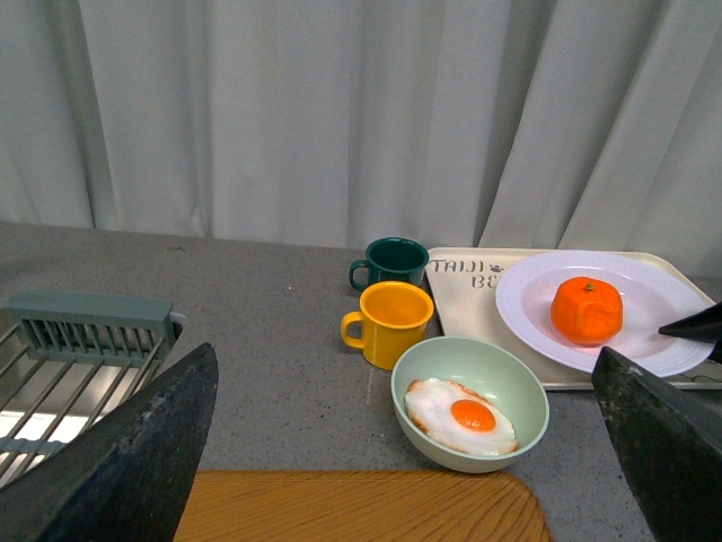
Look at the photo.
Point 466,140 has a depth from the camera of 584 mm.
The z-distance from the camera to the dish rack located at 68,361 is 539 mm.
Relative to the camera, the plate located at 530,306 sits at a depth of 567 mm.
Of point 44,322 and point 606,411, the one farther from the camera is point 44,322.
Weighing point 243,346 against point 619,414 for camera distance, the nearer is point 619,414.
Straight-line distance, point 243,346 to point 290,99: 311 mm.
In this image, the depth of point 290,99 is roughly 569 mm.
